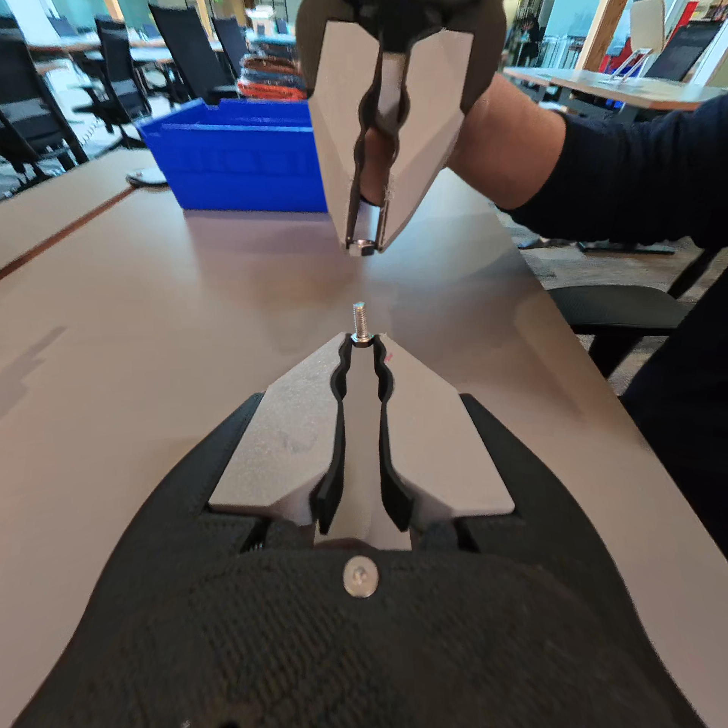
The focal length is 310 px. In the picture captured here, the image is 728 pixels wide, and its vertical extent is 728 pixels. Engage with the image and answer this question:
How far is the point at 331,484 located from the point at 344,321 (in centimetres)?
22.6

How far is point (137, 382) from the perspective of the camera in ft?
0.77

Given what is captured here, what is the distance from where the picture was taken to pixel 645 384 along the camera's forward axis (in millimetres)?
302

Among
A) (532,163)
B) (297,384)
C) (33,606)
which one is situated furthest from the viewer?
(532,163)

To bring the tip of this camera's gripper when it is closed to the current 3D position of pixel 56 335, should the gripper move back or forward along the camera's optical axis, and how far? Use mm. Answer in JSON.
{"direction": "forward", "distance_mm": 117}

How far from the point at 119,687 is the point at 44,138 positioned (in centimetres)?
337.4

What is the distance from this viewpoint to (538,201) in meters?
0.29

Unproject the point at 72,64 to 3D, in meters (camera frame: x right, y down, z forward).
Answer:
(-3.282, -3.372, 3.441)

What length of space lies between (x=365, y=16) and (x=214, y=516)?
0.655ft

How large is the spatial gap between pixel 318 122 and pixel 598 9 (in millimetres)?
4757

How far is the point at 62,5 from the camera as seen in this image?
4793mm

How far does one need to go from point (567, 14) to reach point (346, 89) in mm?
6787

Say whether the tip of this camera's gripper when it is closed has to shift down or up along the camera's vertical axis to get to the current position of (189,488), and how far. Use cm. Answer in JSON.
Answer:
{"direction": "down", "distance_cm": 4.2}

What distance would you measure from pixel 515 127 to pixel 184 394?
1.099ft

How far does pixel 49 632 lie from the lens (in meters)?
0.14

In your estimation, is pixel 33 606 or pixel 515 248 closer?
pixel 33 606

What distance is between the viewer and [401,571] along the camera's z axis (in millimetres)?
50

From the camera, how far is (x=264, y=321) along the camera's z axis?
11.22 inches

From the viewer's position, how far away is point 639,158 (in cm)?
27.1

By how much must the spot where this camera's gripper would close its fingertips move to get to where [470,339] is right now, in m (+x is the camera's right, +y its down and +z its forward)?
(0.095, -0.007, 0.119)

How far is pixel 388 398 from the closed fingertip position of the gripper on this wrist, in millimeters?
56

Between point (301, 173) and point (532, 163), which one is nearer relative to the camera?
point (532, 163)

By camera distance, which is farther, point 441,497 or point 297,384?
point 297,384

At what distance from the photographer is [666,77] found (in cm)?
234.5

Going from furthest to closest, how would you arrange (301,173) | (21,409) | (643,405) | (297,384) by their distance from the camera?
(301,173) → (643,405) → (21,409) → (297,384)

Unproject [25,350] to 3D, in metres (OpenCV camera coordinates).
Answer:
(-0.284, -0.012, 0.256)

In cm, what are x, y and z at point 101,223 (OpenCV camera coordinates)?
(-36.6, -19.6, 42.6)
